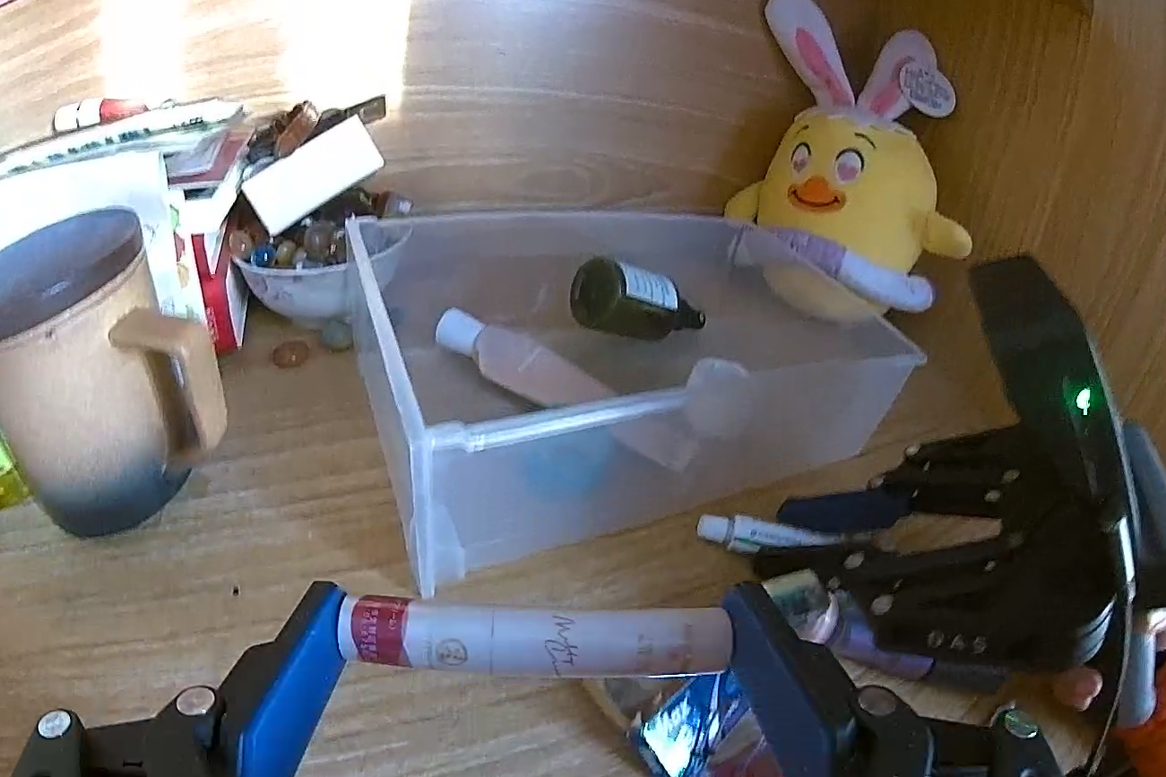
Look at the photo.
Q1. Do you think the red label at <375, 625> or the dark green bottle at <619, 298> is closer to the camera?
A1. The red label

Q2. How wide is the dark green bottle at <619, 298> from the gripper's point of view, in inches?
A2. 1.5 in

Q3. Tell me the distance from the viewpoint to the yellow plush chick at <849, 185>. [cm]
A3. 31.4 cm

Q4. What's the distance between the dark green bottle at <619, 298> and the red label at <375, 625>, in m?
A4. 0.222 m

